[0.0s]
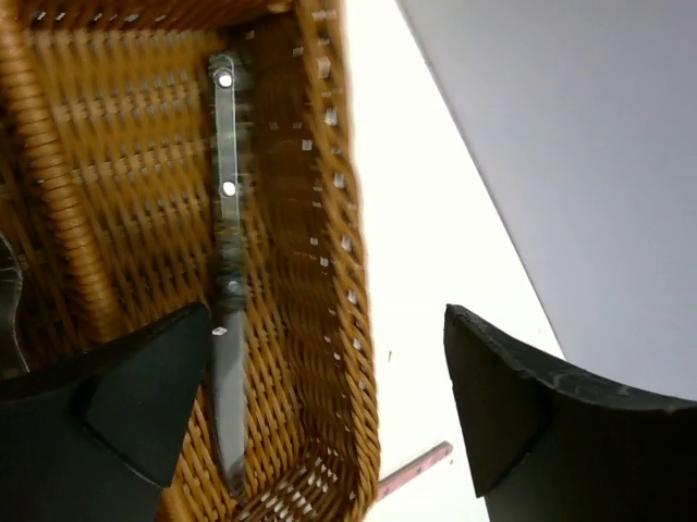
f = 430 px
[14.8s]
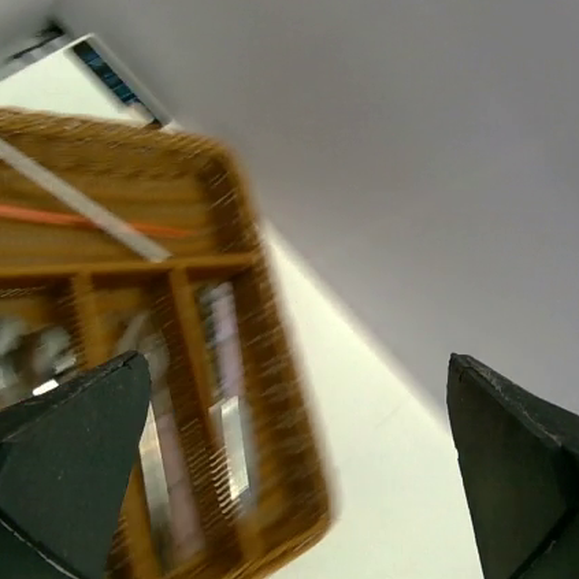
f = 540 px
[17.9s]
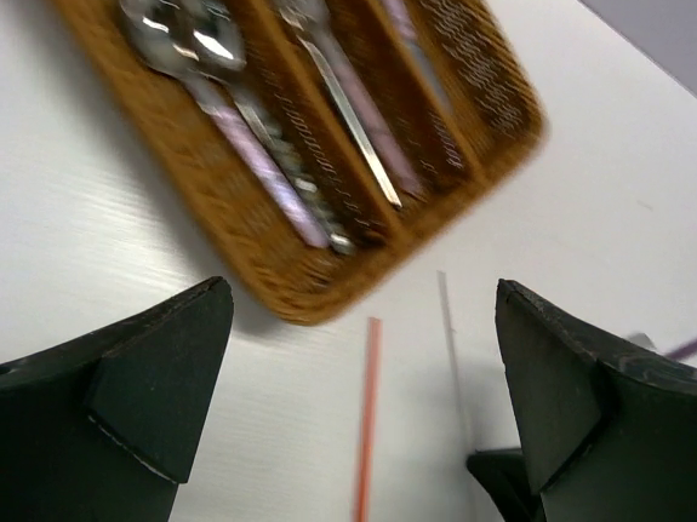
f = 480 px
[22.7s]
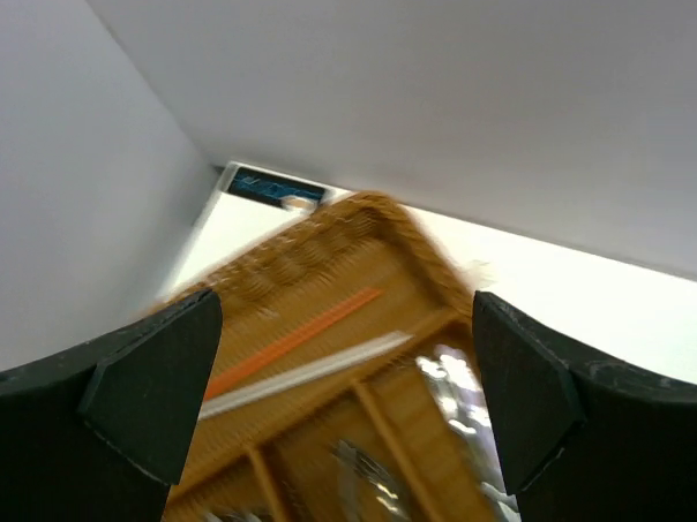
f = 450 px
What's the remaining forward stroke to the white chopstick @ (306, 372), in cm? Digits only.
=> 7.1
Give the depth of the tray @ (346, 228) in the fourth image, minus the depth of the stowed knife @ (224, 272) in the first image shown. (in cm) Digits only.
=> 18.2
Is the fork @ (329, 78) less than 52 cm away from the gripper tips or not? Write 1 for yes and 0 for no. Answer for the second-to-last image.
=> 1
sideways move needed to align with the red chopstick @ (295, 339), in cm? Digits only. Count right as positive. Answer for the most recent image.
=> -5.0
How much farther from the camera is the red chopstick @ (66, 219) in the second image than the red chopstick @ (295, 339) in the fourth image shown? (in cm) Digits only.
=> 8.0
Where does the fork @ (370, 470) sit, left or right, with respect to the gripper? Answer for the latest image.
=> right
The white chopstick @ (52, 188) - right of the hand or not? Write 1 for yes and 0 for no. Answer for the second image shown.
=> 0
